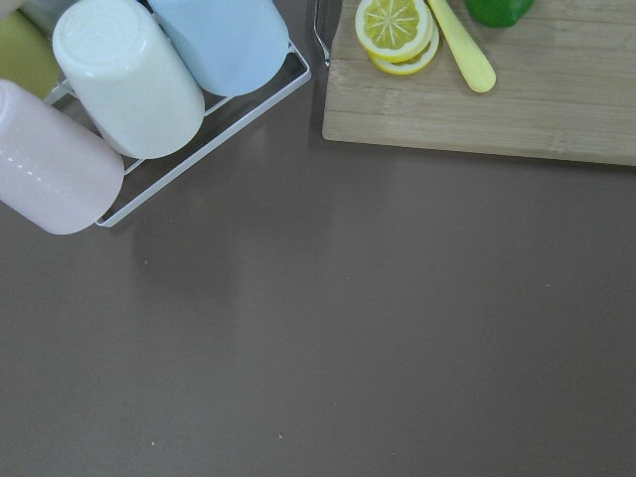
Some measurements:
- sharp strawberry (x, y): not in the image
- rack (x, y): 204,152
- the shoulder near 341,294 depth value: not found
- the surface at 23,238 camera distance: 42.2 centimetres
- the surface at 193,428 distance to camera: 39.0 centimetres
